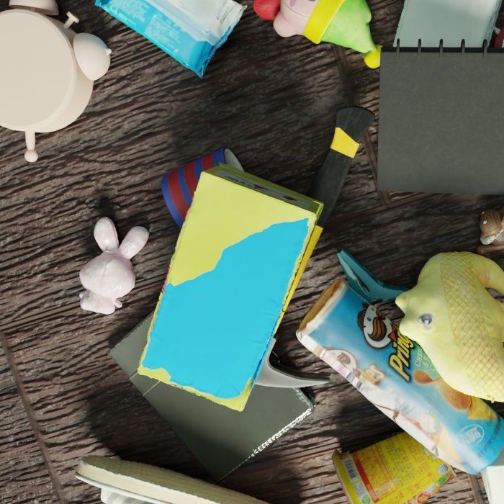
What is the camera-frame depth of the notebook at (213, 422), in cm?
77.3
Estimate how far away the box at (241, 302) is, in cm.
66.2
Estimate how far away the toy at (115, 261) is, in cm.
76.4
